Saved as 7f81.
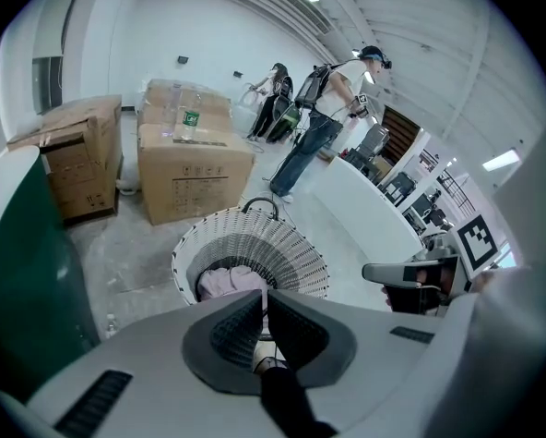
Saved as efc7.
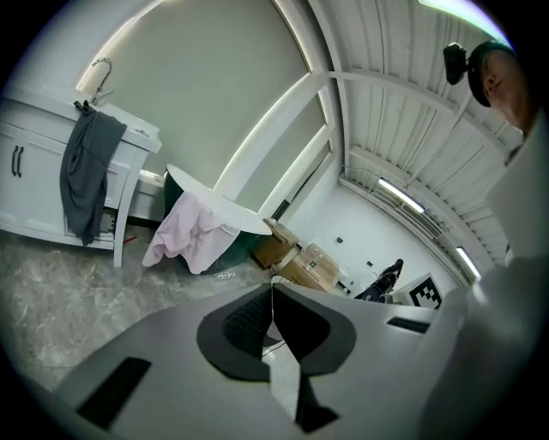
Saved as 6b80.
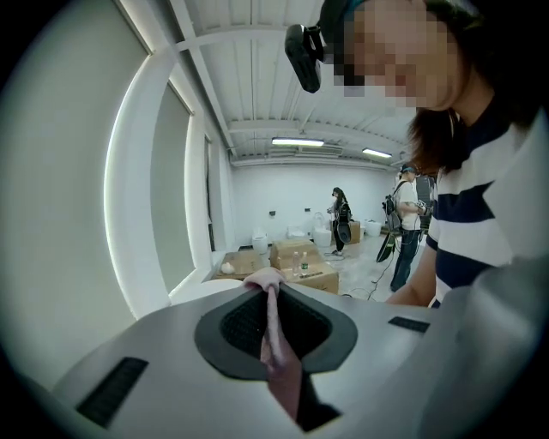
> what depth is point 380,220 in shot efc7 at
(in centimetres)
310.3cm or so.
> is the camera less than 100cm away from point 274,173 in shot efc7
no
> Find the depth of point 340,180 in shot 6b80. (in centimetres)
That's 391.4cm.
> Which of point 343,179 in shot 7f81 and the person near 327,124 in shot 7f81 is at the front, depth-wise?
The person near 327,124 in shot 7f81 is closer to the camera.
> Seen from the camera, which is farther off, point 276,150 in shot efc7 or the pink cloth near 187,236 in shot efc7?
Farther: point 276,150 in shot efc7
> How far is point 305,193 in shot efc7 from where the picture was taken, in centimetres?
Close to 285.0cm.
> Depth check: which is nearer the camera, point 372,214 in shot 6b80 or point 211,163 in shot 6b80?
Should be point 211,163 in shot 6b80.
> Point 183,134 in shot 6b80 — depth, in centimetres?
Looks like 123.3cm.
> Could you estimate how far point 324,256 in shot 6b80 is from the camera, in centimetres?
Looks like 267.4cm.
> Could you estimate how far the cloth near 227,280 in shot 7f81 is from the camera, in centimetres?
Looks like 55.0cm.
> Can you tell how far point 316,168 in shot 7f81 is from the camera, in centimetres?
About 285.4cm from the camera.
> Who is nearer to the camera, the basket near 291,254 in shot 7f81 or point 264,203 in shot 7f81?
The basket near 291,254 in shot 7f81 is nearer the lens.
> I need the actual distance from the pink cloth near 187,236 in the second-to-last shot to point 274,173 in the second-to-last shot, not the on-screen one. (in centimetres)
Straight line: 169.1cm.
